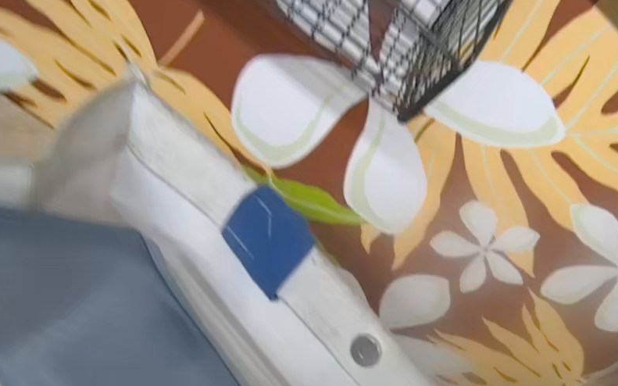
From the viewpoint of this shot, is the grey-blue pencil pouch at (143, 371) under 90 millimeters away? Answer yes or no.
No.

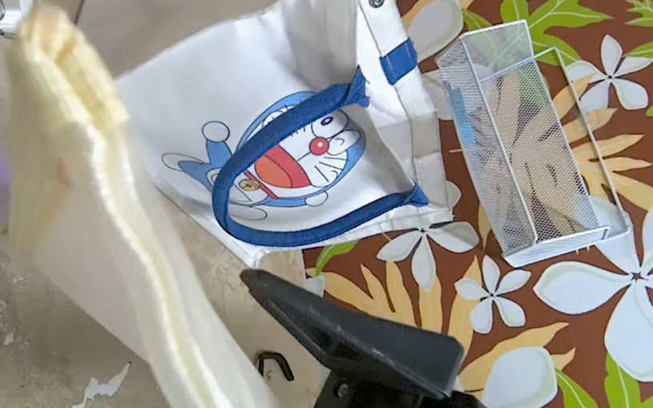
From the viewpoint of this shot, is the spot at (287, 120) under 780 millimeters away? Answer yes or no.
Yes.

